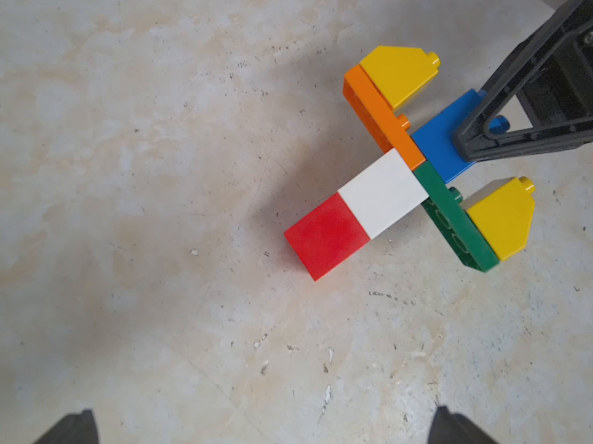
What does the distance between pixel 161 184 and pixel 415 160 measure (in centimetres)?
14.6

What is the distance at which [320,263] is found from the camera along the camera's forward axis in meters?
0.214

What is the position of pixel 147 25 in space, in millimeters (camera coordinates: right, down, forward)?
(-101, -124, 232)

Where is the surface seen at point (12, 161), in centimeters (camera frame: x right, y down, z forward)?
(-16.1, -3.2, 18.6)

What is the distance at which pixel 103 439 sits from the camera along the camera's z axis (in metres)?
0.176

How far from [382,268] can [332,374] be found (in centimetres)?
7.4

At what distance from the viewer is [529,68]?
19.0 cm

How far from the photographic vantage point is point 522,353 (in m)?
0.284

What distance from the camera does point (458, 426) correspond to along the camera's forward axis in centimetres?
9.0

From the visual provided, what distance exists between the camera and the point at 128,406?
0.602 ft

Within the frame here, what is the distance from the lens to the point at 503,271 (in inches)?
11.59

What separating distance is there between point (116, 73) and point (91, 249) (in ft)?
0.351

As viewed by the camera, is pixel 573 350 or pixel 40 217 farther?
pixel 573 350

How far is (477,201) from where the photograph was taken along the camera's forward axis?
211 millimetres

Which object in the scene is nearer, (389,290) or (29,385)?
(29,385)

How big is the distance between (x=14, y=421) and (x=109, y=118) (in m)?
0.160

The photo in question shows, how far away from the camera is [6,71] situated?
0.636 feet

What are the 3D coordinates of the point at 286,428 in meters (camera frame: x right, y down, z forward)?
(-0.007, 0.110, 0.211)

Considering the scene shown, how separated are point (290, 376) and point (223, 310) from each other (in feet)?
0.176

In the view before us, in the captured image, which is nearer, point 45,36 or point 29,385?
point 29,385

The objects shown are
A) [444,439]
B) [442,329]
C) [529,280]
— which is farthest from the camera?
[529,280]

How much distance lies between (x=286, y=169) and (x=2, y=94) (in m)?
0.177

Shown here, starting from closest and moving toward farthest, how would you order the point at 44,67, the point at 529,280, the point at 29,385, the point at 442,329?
the point at 29,385 → the point at 44,67 → the point at 442,329 → the point at 529,280
